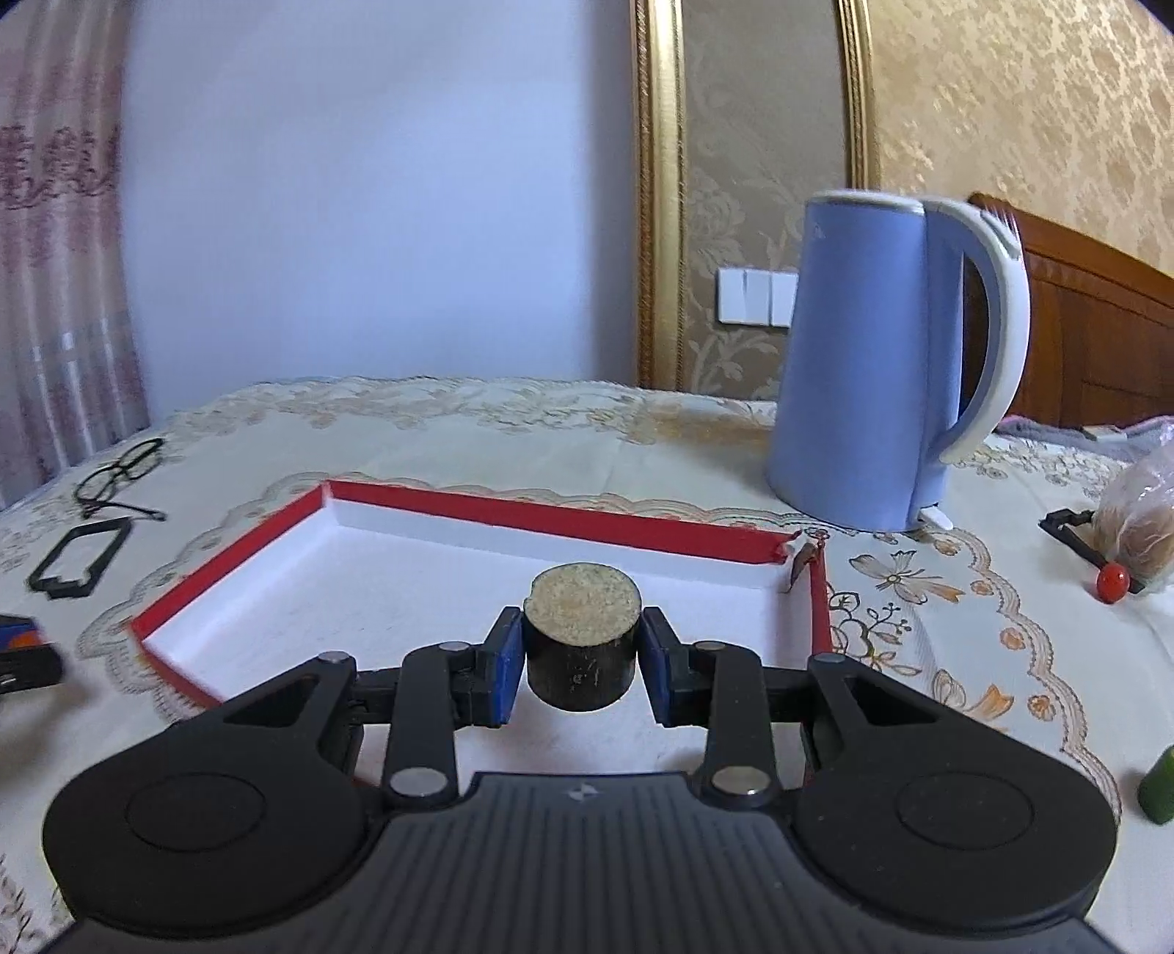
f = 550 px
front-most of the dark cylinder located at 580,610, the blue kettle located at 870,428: The dark cylinder.
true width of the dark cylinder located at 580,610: 2.6 centimetres.
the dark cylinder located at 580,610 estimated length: 3.8 centimetres.
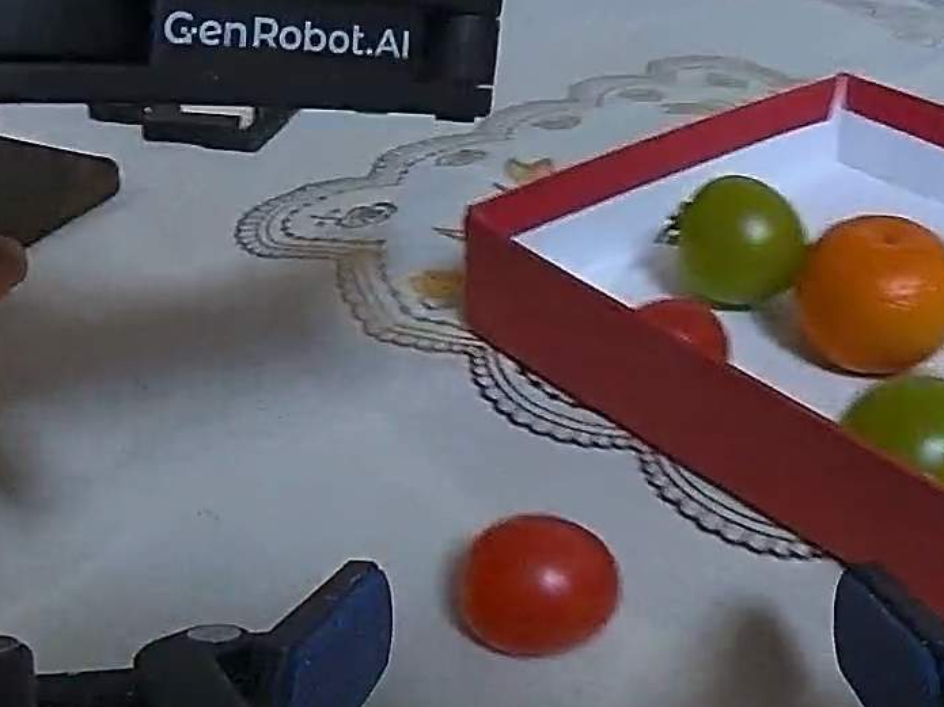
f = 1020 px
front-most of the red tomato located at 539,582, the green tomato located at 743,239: The red tomato.
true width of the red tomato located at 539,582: 2.8 centimetres.
